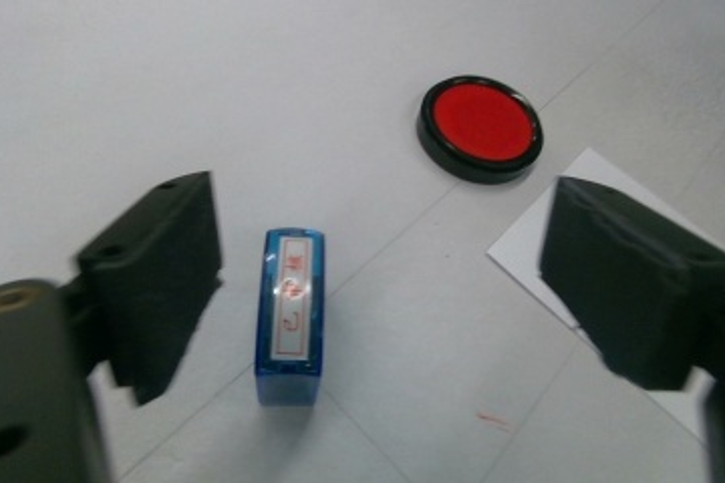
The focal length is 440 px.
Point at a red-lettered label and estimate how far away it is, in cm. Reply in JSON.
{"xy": [291, 325], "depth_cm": 12.9}
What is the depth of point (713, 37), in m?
0.330
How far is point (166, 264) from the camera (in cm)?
8.0
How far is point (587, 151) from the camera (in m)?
0.253
